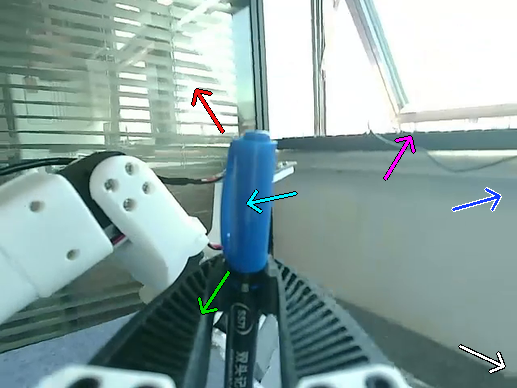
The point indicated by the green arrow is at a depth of 3.9in.
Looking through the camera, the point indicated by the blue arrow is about 17.3in away.
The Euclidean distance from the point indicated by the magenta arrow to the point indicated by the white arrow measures 12.2in.
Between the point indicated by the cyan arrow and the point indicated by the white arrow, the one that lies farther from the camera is the point indicated by the white arrow.
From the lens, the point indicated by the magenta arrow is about 19.4in away.
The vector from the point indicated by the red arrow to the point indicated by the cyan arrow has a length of 25.0in.
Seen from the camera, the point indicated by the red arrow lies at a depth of 27.5in.
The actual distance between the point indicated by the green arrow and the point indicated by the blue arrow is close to 17.7in.
